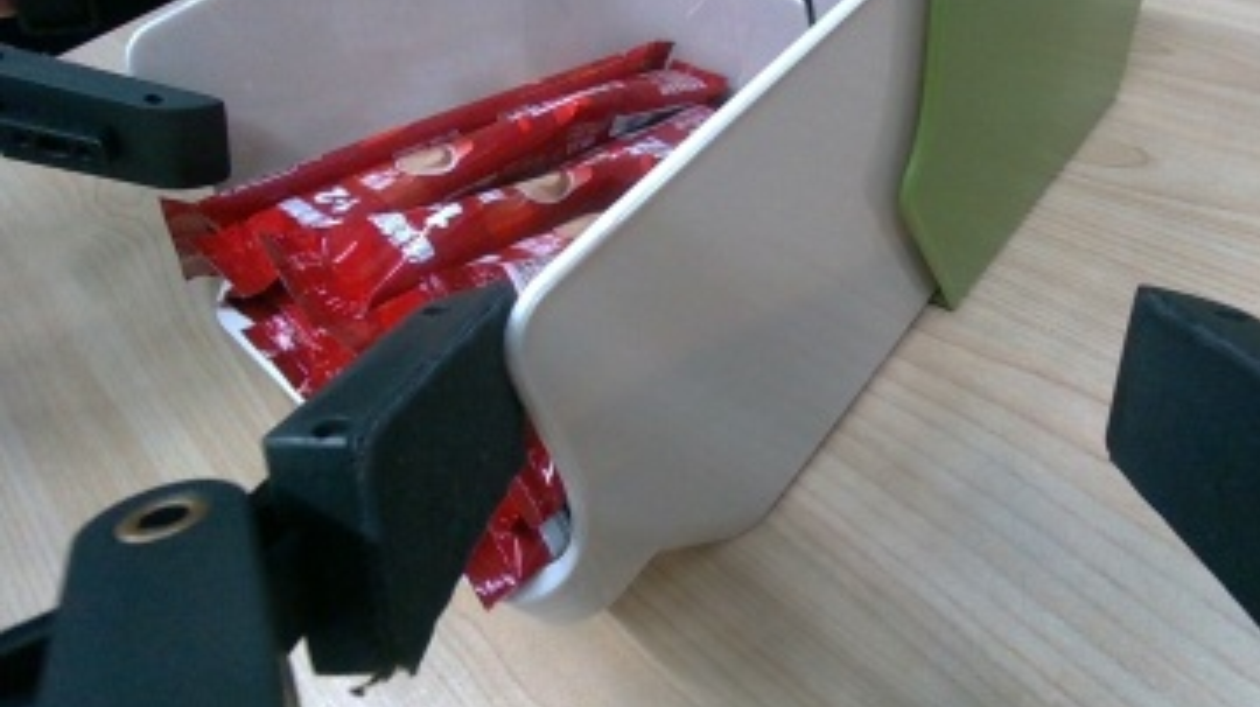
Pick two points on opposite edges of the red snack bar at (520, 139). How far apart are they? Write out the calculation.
Actual span ~ 13.8 cm
Edges: (218, 268), (695, 66)
Span in the image = sqrt((695 - 218)**2 + (268 - 66)**2) = 518 px
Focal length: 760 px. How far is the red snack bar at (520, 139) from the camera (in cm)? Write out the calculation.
Depth = focal length * actual span / span in the image = 760 * 13.8 / 518 = 20.2 cm
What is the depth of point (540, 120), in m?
0.20
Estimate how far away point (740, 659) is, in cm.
16.6
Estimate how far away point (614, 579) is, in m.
0.13
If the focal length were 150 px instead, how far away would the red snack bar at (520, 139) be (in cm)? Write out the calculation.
Depth = focal length * actual span / span in the image = 150 * 13.8 / 518 = 4.0 cm
